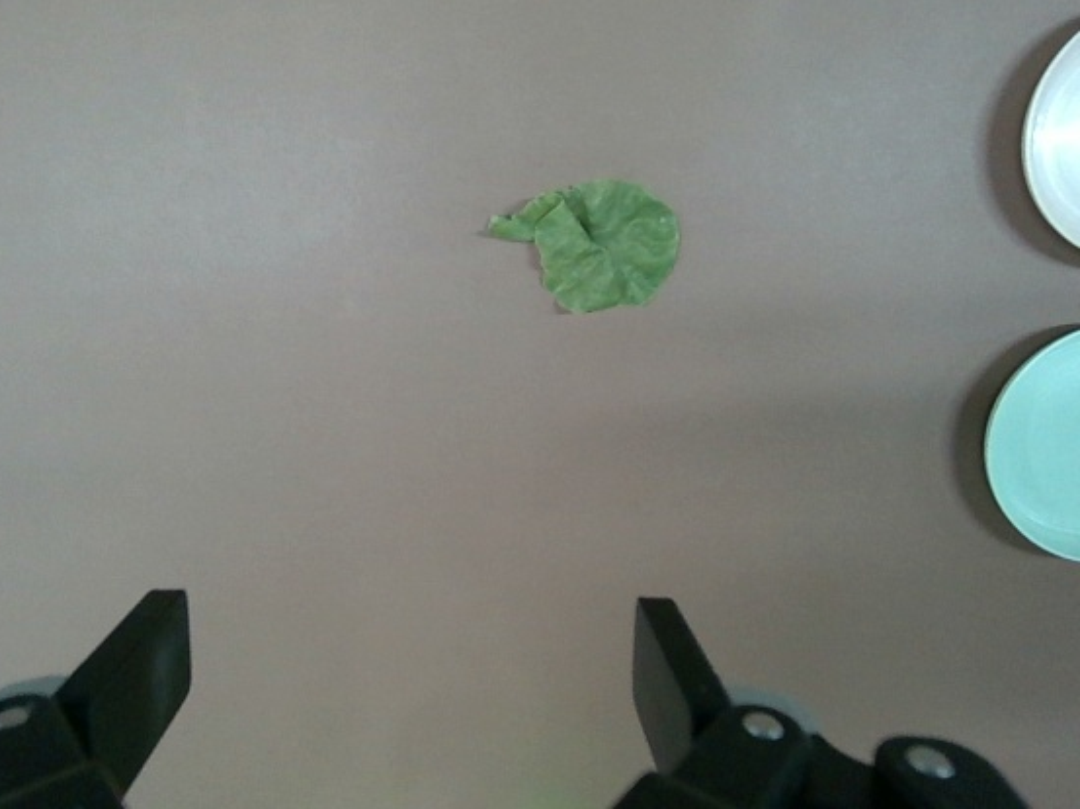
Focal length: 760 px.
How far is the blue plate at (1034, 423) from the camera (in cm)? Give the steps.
Actual span: about 15.0 cm
Edge pixels: (1032, 358), (1032, 540)
Apparent span = 540 - 358 = 182 px
Distance = focal length * actual span / apparent span = 760 * 15.0 / 182 = 62.6 cm
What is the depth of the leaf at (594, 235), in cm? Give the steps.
Actual span: about 11.8 cm
Edge pixels: (551, 192), (653, 294)
Apparent span = sqrt((653 - 551)^2 + (294 - 192)^2) = 144 px
Distance = focal length * actual span / apparent span = 760 * 11.8 / 144 = 62.3 cm
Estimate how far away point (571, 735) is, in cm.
68.0
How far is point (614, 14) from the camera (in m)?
0.591
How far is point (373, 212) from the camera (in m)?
0.621
